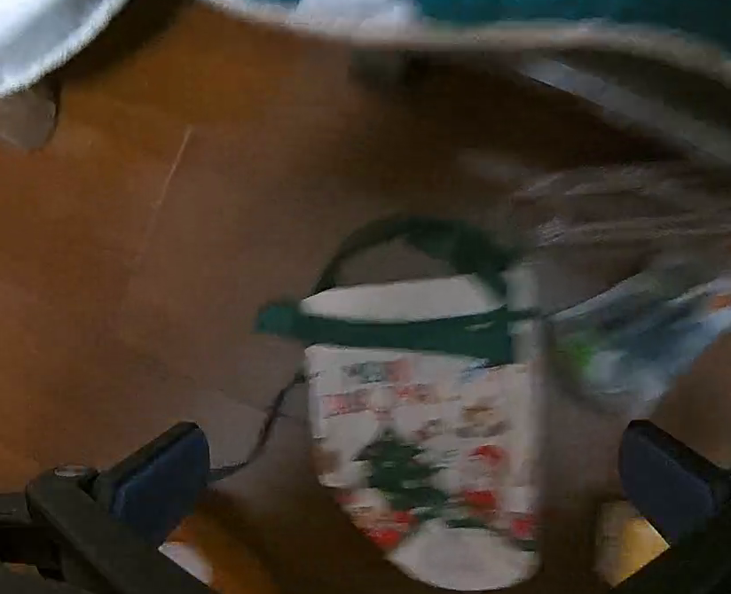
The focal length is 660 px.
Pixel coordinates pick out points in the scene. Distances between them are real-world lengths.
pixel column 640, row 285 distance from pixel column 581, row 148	8.9 centimeters
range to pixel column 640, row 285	37.0 centimeters
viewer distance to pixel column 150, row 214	39.8 centimeters
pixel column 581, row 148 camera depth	36.8 centimeters
